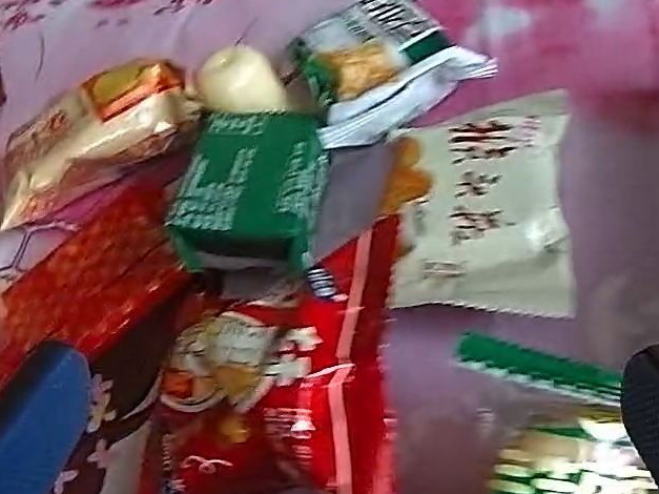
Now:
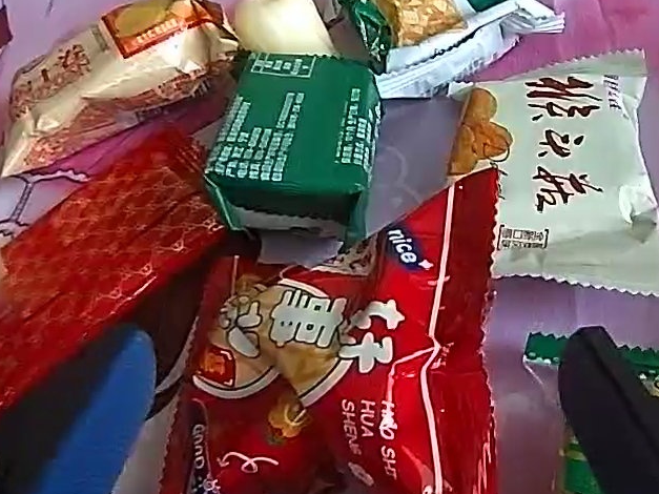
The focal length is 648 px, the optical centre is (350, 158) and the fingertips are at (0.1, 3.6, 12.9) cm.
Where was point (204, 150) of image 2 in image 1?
[170, 203]
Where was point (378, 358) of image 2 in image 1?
[295, 374]
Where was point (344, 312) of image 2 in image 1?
[274, 338]
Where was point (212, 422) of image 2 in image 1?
[177, 432]
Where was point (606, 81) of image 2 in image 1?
[526, 122]
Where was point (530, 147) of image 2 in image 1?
[449, 189]
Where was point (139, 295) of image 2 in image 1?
[121, 329]
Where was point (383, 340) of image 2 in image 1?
[299, 359]
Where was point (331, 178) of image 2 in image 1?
[270, 226]
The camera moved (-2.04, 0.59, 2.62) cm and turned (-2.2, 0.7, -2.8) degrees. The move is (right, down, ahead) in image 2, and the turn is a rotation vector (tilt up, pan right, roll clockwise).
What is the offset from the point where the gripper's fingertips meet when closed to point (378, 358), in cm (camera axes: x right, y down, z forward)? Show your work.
Same point in image 1: (295, 374)
Lens distortion: small
Without the rotation = (295, 374) rotated by (2.2, -0.7, 2.8) degrees = (278, 344)
Parallax in x = 278 - 378 = -100 px
Pixels from centre = 278 - 350 = -72 px
Depth = (focal length * move right - pixels from centre * move ahead) / parallax = (648 * (-2.04) - (-72) * 2.62) / (-100) = (-1321.92 - (-188.64)) / (-100) = -1133.28 / (-100) = 11.3 cm
Right of the camera = (x - centre x) * depth / focal length = (378 - 350) * 11.3 / 648 = 0.5 cm
Down from the camera = (y - centre y) * depth / focal length = (358 - 158) * 11.3 / 648 = 3.5 cm
Offset = (right, down, depth) - fingertips = (0.5, 3.5, 11.3) - (0.1, 3.6, 12.9) = (0.4, -0.1, -1.6) cm
Between the fingers? yes
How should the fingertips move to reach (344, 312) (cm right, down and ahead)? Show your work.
Same point in image 1: (274, 338)
Lens distortion: small
Without the rotation = (274, 338) rotated by (2.2, -0.7, 2.8) degrees = (259, 308)
Parallax in x = 259 - 344 = -85 px
Pixels from centre = 259 - 350 = -91 px
Depth = (focal length * move right - pixels from centre * move ahead) / parallax = (648 * (-2.04) - (-91) * 2.62) / (-85) = (-1321.92 - (-238.42)) / (-85) = -1083.5 / (-85) = 12.7 cm
Right of the camera = (x - centre x) * depth / focal length = (344 - 350) * 12.7 / 648 = -0.1 cm
Down from the camera = (y - centre y) * depth / focal length = (312 - 158) * 12.7 / 648 = 3.0 cm
Offset = (right, down, depth) - fingertips = (-0.1, 3.0, 12.7) - (0.1, 3.6, 12.9) = (-0.2, -0.6, -0.2) cm
Between the fingers? yes
